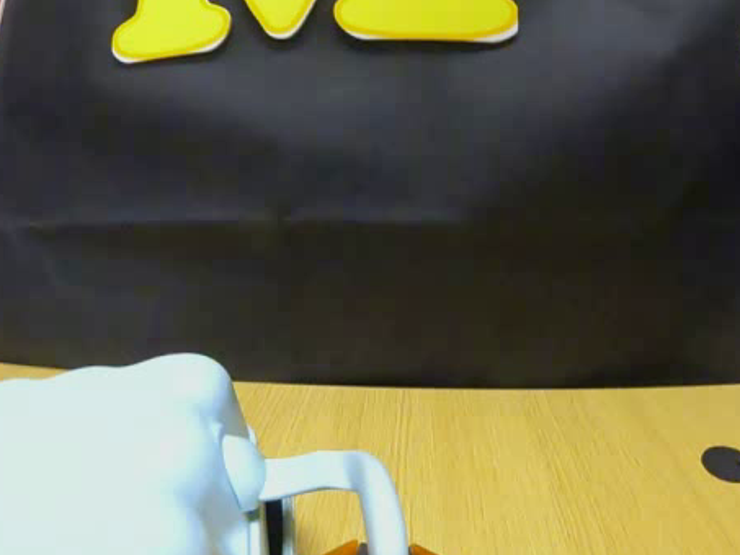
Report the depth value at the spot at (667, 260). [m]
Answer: It's roughly 0.391 m from the lens.
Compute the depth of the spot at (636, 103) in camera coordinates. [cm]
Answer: Close to 34.9 cm.
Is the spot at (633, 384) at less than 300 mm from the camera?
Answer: No.
